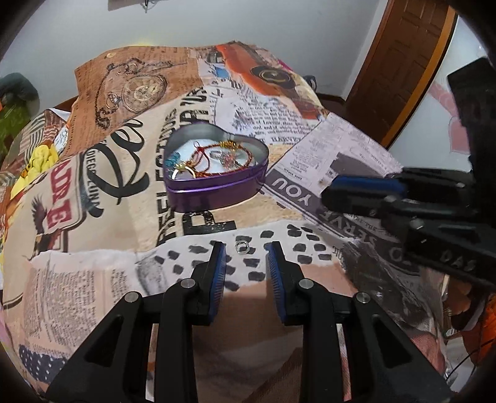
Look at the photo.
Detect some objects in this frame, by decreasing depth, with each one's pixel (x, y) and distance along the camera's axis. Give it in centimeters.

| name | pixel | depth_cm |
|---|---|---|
| purple heart-shaped tin | [190, 195] | 14.1 |
| silver ring | [242, 247] | 14.0 |

